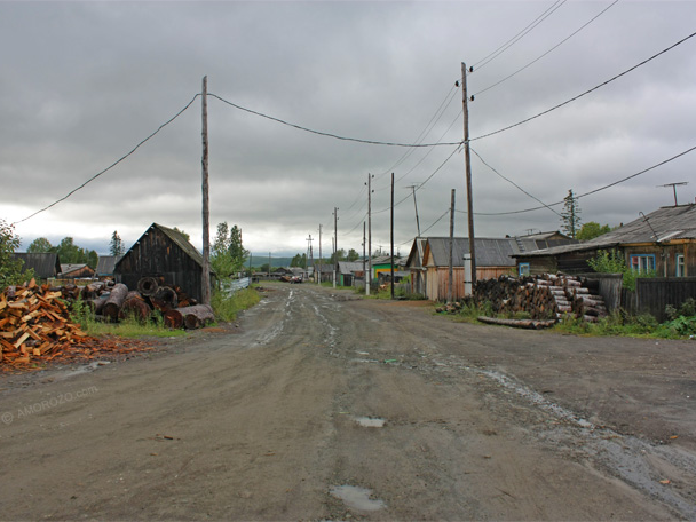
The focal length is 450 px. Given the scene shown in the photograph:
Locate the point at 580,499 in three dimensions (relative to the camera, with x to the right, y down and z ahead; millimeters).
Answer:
(1951, 2004, 3801)

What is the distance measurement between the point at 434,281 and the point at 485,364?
984 inches

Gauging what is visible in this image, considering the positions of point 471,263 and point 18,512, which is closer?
point 18,512

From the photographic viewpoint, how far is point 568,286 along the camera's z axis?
16.7m

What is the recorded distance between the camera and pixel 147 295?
1768 centimetres

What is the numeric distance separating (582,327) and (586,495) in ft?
39.6

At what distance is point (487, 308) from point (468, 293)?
4.03 metres

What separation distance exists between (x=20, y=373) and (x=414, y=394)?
23.9 ft

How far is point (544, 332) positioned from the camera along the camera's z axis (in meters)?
14.9

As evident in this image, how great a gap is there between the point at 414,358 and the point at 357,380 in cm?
268

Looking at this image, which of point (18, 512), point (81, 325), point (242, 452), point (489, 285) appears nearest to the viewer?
point (18, 512)

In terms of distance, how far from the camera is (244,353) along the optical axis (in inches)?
426

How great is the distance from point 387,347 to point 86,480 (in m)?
8.71

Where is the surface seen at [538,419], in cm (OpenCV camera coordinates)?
(250, 209, 594)

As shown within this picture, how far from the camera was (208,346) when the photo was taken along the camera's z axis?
12133mm

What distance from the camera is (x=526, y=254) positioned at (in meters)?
26.3

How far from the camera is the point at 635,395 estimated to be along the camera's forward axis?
7.02 meters

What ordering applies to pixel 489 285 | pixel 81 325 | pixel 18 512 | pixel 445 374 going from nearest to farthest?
1. pixel 18 512
2. pixel 445 374
3. pixel 81 325
4. pixel 489 285

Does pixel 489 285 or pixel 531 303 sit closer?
pixel 531 303

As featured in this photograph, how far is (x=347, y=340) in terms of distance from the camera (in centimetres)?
1325

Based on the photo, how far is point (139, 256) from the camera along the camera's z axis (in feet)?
68.0

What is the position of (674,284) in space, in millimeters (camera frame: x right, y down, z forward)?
(10337, 751, 14415)
